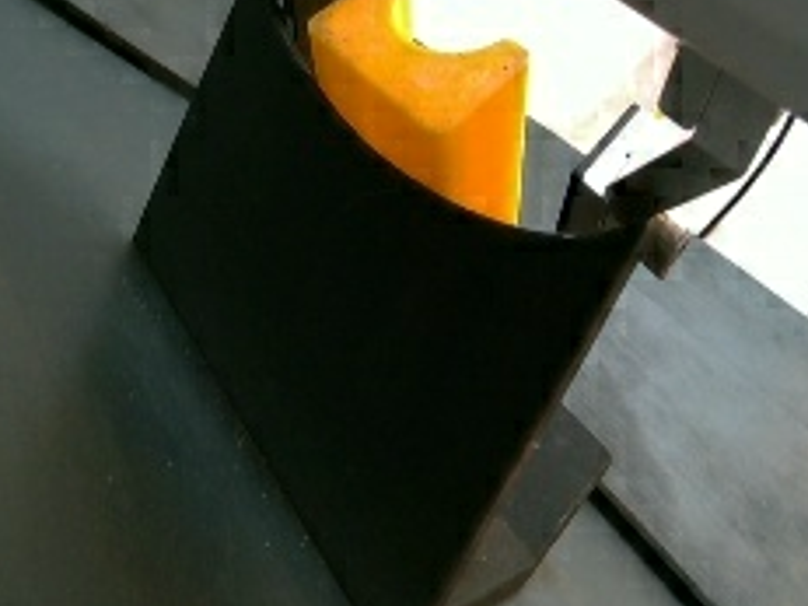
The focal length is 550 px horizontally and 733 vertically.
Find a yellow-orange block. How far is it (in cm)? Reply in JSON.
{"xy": [452, 124], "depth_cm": 11.0}
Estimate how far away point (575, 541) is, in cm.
22.9
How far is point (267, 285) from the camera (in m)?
0.132
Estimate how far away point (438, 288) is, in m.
0.107
